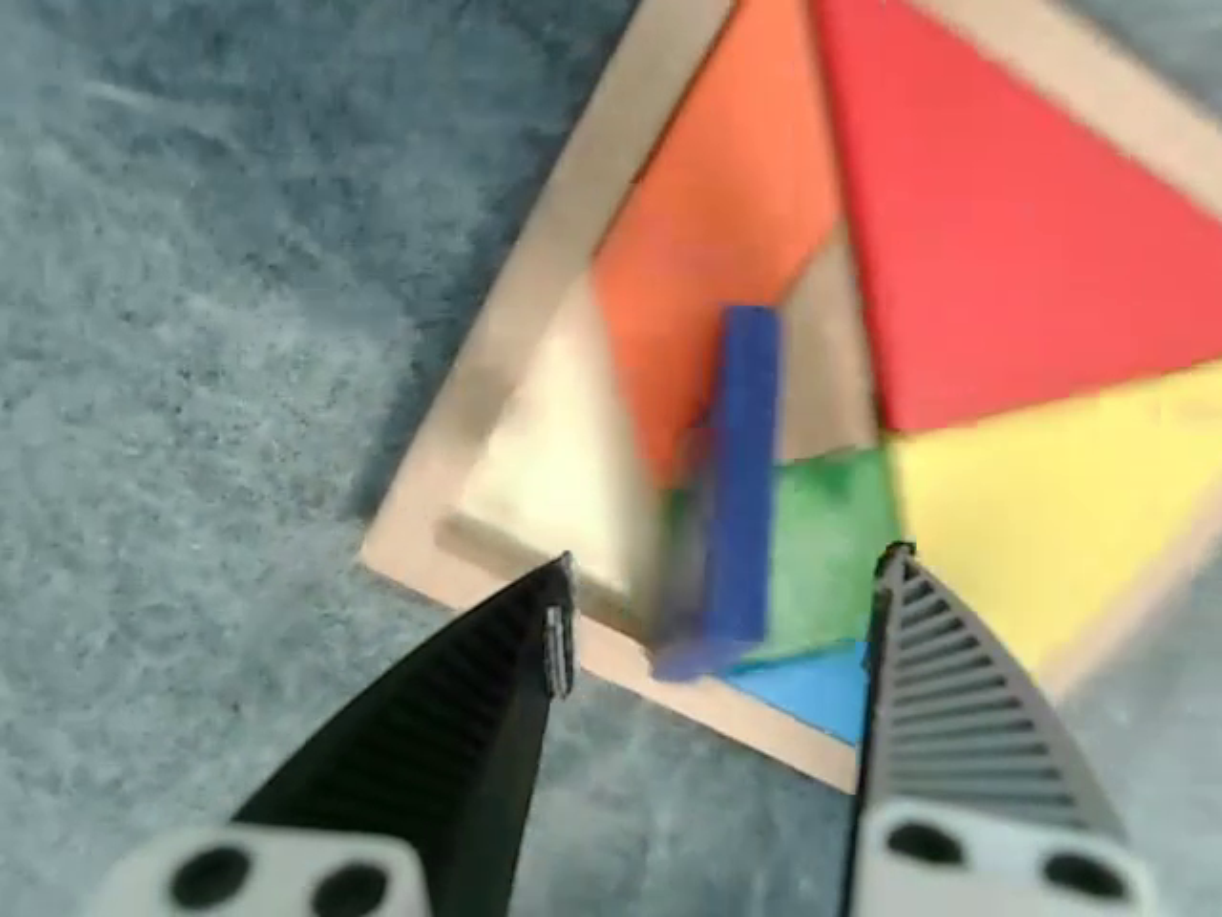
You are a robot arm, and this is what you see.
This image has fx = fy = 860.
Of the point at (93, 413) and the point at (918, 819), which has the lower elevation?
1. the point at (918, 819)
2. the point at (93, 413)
2
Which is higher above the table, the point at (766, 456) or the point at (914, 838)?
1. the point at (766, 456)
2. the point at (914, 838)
2
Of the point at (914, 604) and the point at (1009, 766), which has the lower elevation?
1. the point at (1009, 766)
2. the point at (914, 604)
2
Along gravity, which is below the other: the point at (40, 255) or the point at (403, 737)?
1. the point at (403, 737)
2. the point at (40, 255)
2
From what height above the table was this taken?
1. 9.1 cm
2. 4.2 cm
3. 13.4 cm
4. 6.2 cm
3
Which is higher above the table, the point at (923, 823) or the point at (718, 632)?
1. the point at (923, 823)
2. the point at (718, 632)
1
